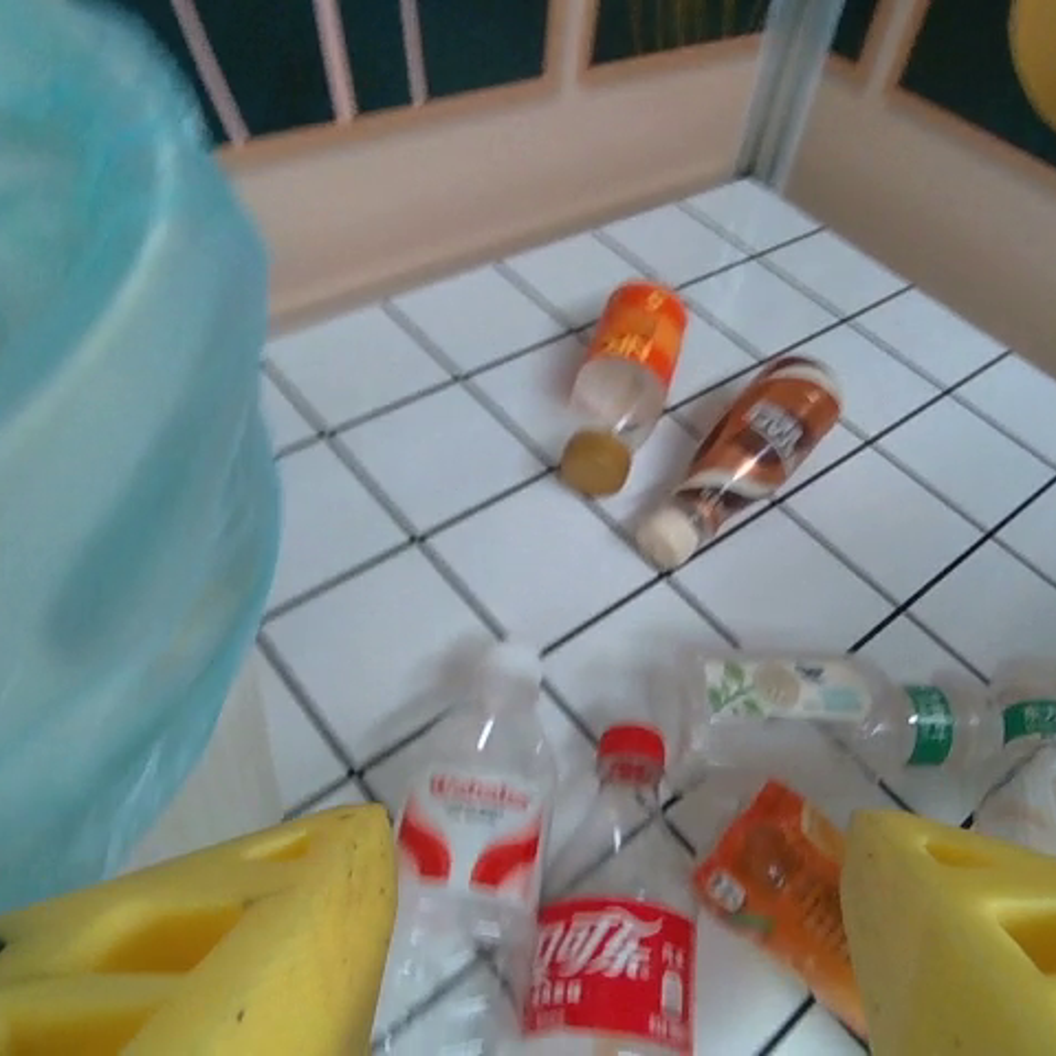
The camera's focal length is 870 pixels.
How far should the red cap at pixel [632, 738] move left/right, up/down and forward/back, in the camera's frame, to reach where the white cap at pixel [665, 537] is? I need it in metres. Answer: right: 0.021, then up: 0.087, then forward: 0.099
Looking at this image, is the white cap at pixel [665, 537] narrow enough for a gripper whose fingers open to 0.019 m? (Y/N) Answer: N.
